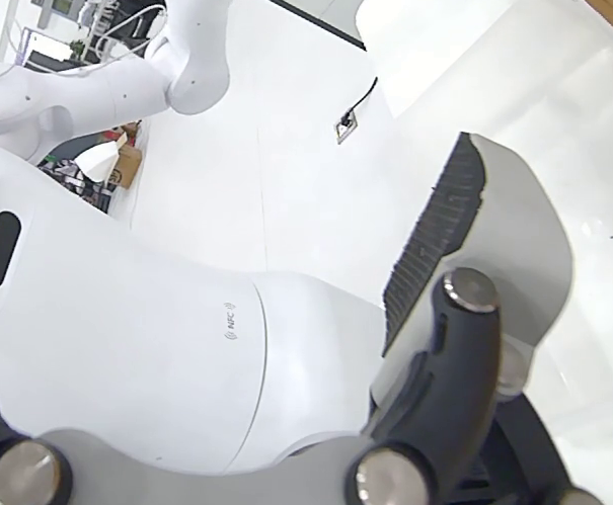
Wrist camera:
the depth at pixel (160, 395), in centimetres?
42.6

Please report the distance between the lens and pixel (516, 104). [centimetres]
50.8

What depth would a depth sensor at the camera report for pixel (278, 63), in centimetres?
312.8

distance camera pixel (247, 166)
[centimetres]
311.3

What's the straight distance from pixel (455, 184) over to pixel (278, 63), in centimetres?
328.3

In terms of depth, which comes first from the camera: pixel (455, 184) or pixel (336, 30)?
pixel (455, 184)

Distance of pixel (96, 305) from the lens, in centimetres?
41.1

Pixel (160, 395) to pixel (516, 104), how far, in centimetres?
43.9

